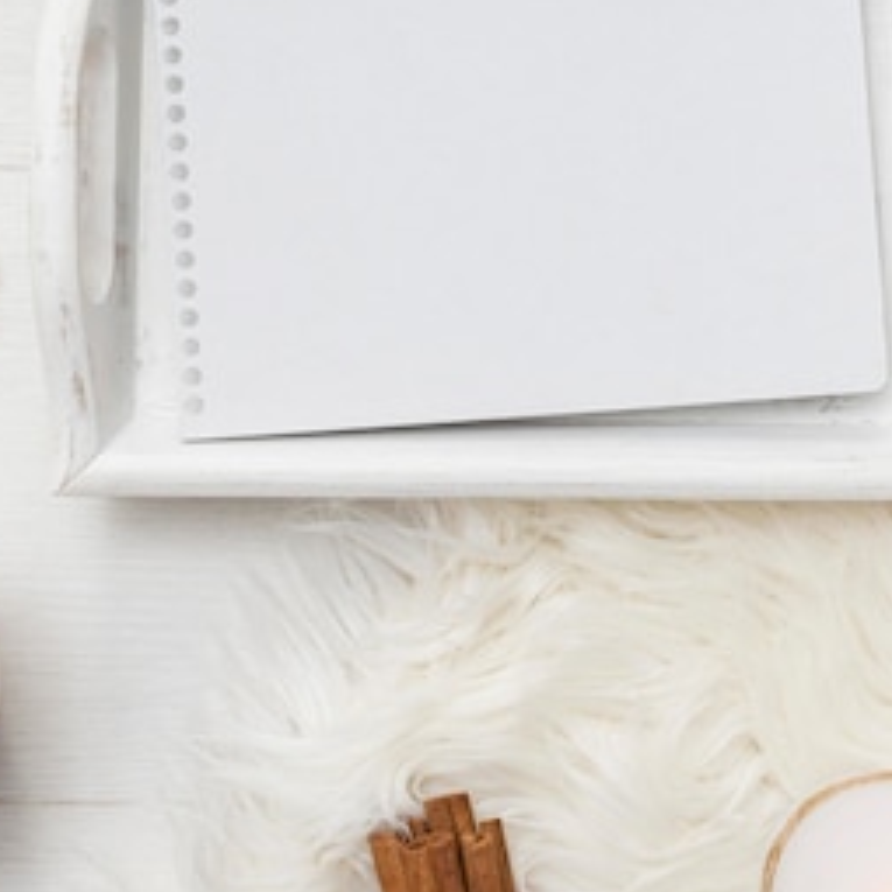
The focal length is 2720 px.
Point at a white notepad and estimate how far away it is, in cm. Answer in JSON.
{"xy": [522, 162], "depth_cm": 80.8}
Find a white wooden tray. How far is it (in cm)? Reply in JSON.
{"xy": [585, 452], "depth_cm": 78.7}
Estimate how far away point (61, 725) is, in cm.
83.5
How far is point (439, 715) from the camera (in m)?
0.803
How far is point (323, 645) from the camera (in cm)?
81.6
